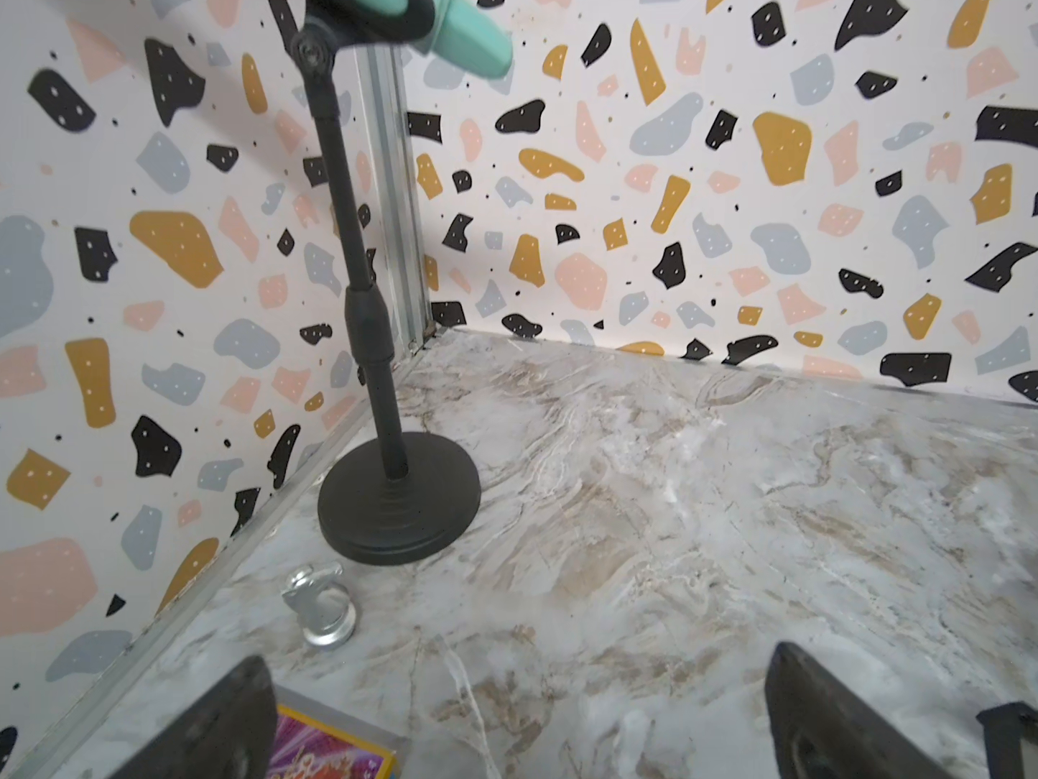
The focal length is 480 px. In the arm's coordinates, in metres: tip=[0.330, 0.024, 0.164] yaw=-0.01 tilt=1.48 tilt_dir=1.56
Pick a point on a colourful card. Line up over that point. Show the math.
Colourful card: pixel (328, 770)
Going straight down, the gripper lands: below the picture
Offset right in the picture ≈ -0.082 m
Offset up in the picture ≈ 0.047 m
Picture right, in the arm's axes = (cos(yaw), sin(yaw)) = (cos(-0.01), sin(-0.01)) = (1.000, -0.010)
Picture up, in the arm's axes = (-sin(yaw), cos(yaw)) = (0.010, 1.000)
Move = offset right · picture right + offset up · picture up = -0.082 · (1.000, -0.010) + 0.047 · (0.010, 1.000) = (-0.082, 0.048) m
New position = tip + move = (0.330, 0.024) + (-0.082, 0.048) = (0.248, 0.072) m
Length of the move = √((-0.082)² + 0.048²) = 0.095 m
Lined up to begin with (within 0.02 m)? 0.095 ≥ 0.02, so no
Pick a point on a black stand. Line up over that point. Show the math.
Black stand: pixel (399, 508)
Going straight down, the gripper lands: below the picture
Offset right in the picture ≈ -0.076 m
Offset up in the picture ≈ 0.187 m
Picture right, in the arm's axes = (cos(yaw), sin(yaw)) = (cos(-0.01), sin(-0.01)) = (1.000, -0.010)
Picture up, in the arm's axes = (-sin(yaw), cos(yaw)) = (0.010, 1.000)
Move = offset right · picture right + offset up · picture up = -0.076 · (1.000, -0.010) + 0.187 · (0.010, 1.000) = (-0.074, 0.188) m
New position = tip + move = (0.330, 0.024) + (-0.074, 0.188) = (0.256, 0.212) m
Length of the move = √((-0.074)² + 0.188²) = 0.202 m
Lined up to begin with (within 0.02 m)? 0.202 ≥ 0.02, so no
